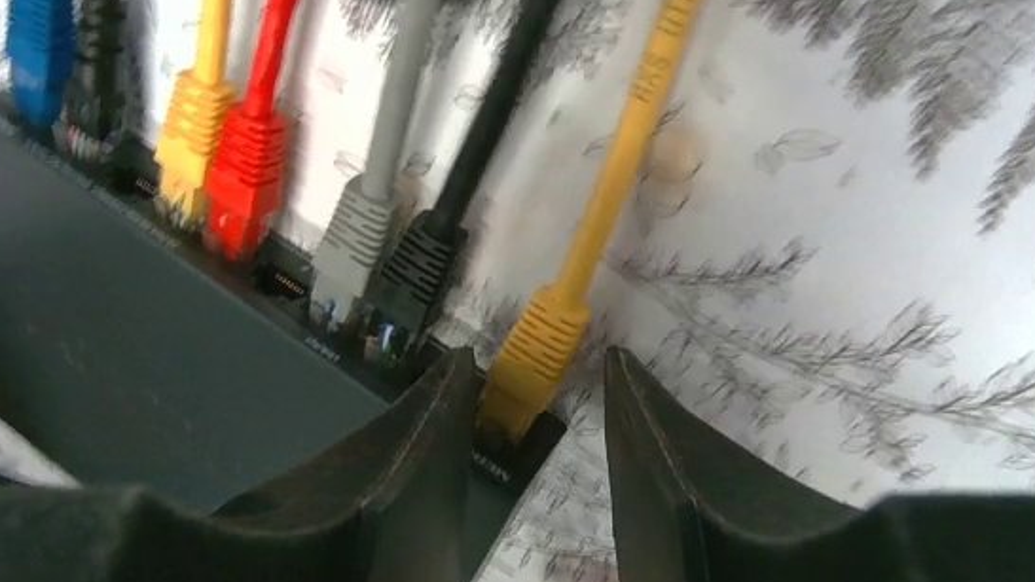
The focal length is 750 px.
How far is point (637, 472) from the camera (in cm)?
9.2
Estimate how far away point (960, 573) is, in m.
0.032
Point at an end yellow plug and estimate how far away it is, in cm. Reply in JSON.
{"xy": [535, 357], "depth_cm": 14.2}
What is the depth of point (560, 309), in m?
0.140
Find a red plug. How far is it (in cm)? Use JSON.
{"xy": [245, 184], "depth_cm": 15.6}
